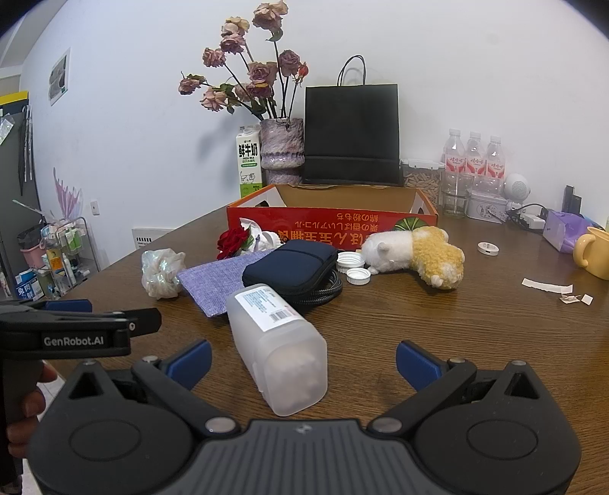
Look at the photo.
Q: Could you check which is nearer to the camera, pixel (x=147, y=415) or the point at pixel (x=277, y=346)?
A: Pixel (x=147, y=415)
Q: What's the distance to the white-and-yellow plush toy at pixel (x=417, y=254) from the camera position?
A: 33.7 cm
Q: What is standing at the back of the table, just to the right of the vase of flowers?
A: A black paper shopping bag
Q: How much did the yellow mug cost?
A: The photo doesn't show what the mug cost, so I can't tell.
Q: Which sits further from the lens, pixel (x=306, y=363) or the open red cardboard box at pixel (x=331, y=221)?
A: The open red cardboard box at pixel (x=331, y=221)
Q: I want to know how far pixel (x=110, y=164) is from the camera.
A: 116.0 cm
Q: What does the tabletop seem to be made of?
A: Wood
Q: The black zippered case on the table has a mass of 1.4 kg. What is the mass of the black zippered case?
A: The black zippered case has a mass of 1.4 kg.
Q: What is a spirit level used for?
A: A spirit level is used to check whether a surface is perfectly horizontal or vertical.
